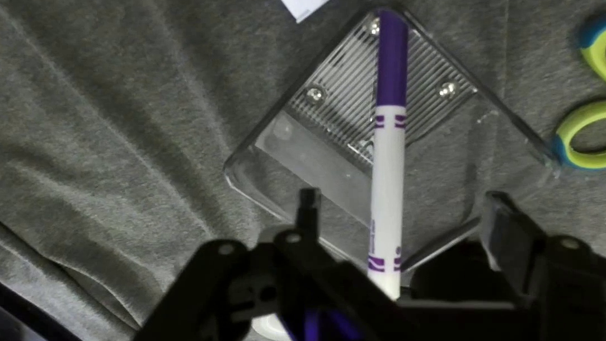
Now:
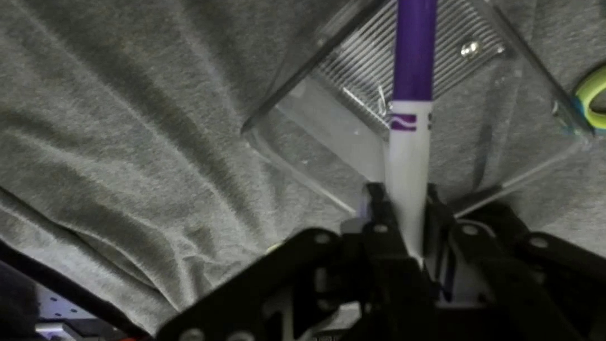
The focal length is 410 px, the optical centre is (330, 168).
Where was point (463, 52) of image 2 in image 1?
[441, 92]
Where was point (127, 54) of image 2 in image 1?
[128, 90]
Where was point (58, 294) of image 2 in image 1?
[43, 338]
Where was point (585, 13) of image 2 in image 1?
[557, 55]
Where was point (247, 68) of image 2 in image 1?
[239, 105]
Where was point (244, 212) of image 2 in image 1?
hidden
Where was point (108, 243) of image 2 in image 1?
[96, 281]
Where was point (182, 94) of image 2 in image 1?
[177, 129]
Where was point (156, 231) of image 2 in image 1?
[146, 271]
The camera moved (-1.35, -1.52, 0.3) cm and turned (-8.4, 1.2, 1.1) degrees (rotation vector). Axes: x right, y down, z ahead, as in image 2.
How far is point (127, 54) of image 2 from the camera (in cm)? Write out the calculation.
Same point in image 1: (128, 90)
Lens distortion: small
With the camera's turn undone = (128, 90) rotated by (8.4, -1.2, -1.1) degrees = (107, 28)
Disparity in y = 28 − 54 = -26 px
Pixels from centre = 28 − 168 = -140 px
Depth = (focal length × move down − pixels from centre × move ahead) ÷ disparity = (410 × (-1.52) − (-140) × 0.3) ÷ (-26) = (-623.2 − (-42)) ÷ (-26) = -581.2 ÷ (-26) = 22.4 cm
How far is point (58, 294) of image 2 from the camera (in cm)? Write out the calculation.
Same point in image 1: (43, 338)
Lens distortion: small
With the camera's turn undone = (43, 338) rotated by (8.4, -1.2, -1.1) degrees = (47, 278)
Disparity in y = 278 − 294 = -16 px
Pixels from centre = 278 − 168 = 110 px
Depth = (focal length × move down − pixels from centre × move ahead) ÷ disparity = (410 × (-1.52) − 110 × 0.3) ÷ (-16) = (-623.2 − 33) ÷ (-16) = -656.2 ÷ (-16) = 41.0 cm
